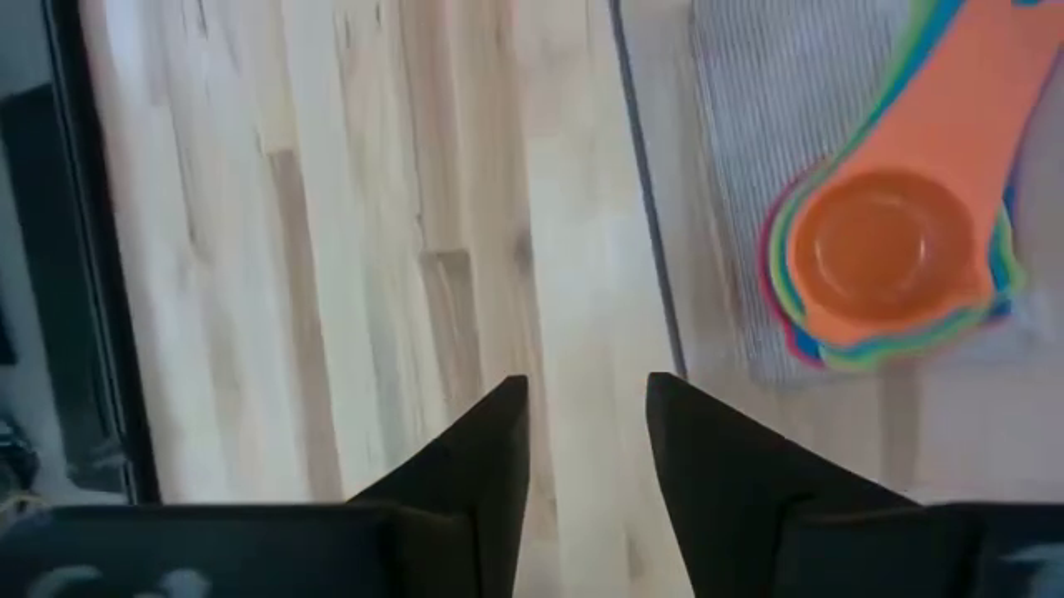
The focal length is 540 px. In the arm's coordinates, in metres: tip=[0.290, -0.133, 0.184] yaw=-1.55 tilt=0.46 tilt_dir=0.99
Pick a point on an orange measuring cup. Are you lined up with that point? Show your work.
Orange measuring cup: pixel (888, 241)
Where the gripper would land: (695, 307)
Error right in the picture ≈ 0.076 m
Error up in the picture ≈ 0.033 m
Picture right, in the arm's axes = (cos(yaw), sin(yaw)) = (cos(-1.55), sin(-1.55)) = (0.021, -1.000)
Picture up, in the arm's axes = (-sin(yaw), cos(yaw)) = (1.000, 0.021)
Move = error right × picture right + error up × picture up = 0.076 × (0.021, -1.000) + 0.033 × (1.000, 0.021) = (0.035, -0.075) m
Target = tip + move = (0.290, -0.133) + (0.035, -0.075) = (0.325, -0.208) m
Length of the move = √(0.035² + (-0.075)²) = 0.083 m
Lined up (within 0.02 m)? 0.083 ≥ 0.02, so no
